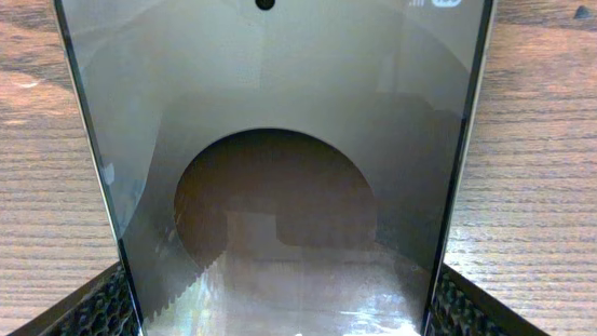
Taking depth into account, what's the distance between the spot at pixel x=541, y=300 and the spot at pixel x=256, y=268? 0.091 metres
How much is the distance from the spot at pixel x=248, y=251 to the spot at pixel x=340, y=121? 0.045 metres
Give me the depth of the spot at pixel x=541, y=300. 0.114 metres
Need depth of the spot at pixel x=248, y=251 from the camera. 0.100 metres
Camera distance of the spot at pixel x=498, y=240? 0.106 metres
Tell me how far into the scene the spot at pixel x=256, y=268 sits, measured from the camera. 0.102 metres
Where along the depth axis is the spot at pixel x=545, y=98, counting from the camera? 0.090 metres
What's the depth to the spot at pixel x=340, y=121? 0.083 metres
